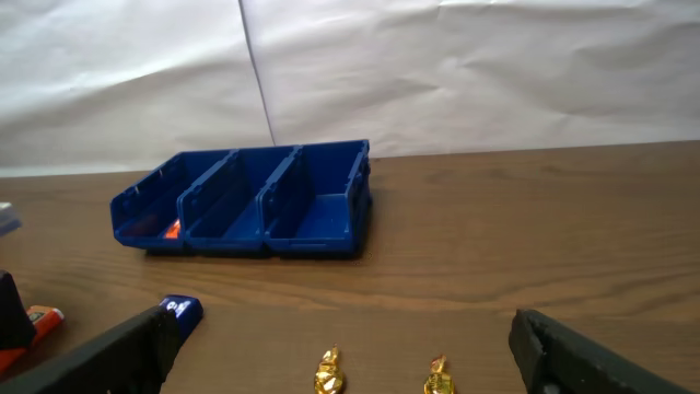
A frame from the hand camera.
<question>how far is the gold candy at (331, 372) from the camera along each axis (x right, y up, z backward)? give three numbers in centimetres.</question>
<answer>-1.2, -13.0, -26.9</answer>
